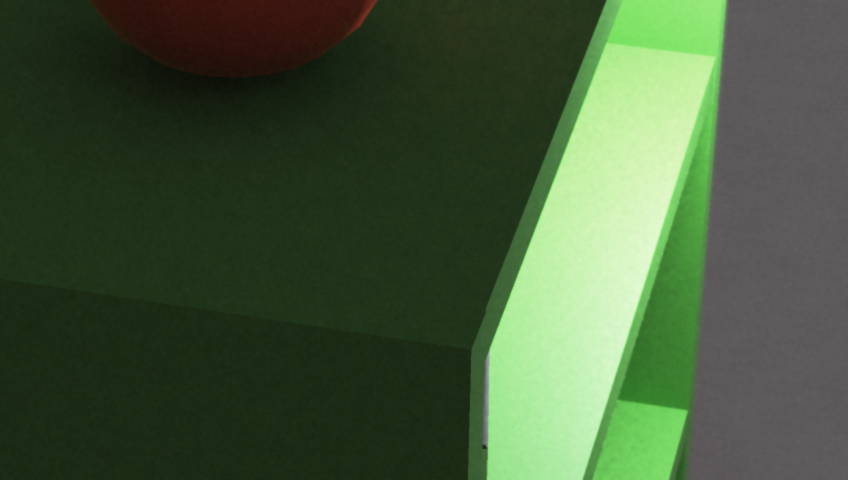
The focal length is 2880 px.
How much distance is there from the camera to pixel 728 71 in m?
3.279

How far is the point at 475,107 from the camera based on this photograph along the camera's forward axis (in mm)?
676

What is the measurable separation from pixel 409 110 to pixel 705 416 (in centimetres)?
208.7

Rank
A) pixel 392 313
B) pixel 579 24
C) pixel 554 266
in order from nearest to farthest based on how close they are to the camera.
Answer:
pixel 392 313 < pixel 579 24 < pixel 554 266

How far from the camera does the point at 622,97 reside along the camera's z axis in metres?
0.983

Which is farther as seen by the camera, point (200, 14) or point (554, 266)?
point (554, 266)

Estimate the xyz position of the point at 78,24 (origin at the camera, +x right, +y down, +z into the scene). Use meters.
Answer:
(-0.085, -0.053, 0.706)

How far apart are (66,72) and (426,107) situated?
0.285ft

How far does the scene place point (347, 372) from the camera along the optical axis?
604 mm

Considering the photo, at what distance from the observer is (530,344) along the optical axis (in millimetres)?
861

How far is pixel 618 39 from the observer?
101.2 centimetres

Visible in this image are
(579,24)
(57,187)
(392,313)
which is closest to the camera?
(392,313)

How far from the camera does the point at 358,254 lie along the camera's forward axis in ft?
2.045

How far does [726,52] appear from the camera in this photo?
130.52 inches

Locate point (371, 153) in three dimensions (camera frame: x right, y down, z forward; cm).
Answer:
(-1.2, -2.0, 65.8)

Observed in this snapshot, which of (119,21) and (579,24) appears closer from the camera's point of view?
(119,21)

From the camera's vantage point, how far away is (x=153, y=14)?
652 millimetres

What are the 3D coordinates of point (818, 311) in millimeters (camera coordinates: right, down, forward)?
(394, 71, 2882)

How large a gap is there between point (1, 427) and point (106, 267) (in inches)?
1.86

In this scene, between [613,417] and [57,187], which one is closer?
[57,187]

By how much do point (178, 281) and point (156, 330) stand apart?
1.2 cm

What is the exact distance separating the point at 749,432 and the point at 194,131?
2090 mm

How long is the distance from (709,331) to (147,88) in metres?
2.201
